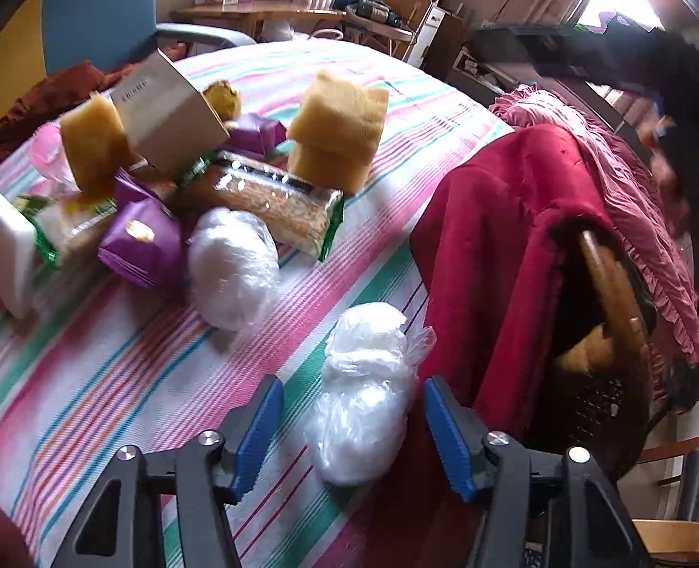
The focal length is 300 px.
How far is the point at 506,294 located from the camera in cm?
14.6

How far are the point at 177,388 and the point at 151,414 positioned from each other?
0.061 ft

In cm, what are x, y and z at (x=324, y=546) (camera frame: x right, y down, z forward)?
(-1.1, 11.2, 9.0)

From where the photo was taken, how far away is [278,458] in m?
0.11

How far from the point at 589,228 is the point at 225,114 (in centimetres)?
25.4

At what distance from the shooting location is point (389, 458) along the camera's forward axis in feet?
0.32

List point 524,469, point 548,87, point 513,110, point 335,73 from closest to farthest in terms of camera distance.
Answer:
1. point 524,469
2. point 335,73
3. point 513,110
4. point 548,87

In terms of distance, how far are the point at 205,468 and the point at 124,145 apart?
176 millimetres

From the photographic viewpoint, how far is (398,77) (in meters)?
0.43

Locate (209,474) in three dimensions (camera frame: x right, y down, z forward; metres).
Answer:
(-0.036, 0.048, 0.058)

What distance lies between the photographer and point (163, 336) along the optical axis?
0.12m

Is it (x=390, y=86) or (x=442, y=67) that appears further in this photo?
(x=442, y=67)

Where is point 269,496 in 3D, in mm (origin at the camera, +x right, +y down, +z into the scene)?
(-35, 89, 98)

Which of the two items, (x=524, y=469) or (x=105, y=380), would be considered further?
(x=105, y=380)

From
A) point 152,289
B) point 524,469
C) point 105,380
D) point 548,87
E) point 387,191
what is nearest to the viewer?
point 524,469

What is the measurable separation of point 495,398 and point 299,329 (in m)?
0.10

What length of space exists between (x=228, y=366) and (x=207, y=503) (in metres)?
0.08

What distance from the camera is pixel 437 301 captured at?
153mm

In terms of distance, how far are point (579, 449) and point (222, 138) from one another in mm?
241

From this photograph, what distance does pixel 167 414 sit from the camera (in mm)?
104

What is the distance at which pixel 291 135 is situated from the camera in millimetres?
173

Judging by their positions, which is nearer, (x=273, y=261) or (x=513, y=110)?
(x=273, y=261)

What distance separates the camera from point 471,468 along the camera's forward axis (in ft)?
0.21
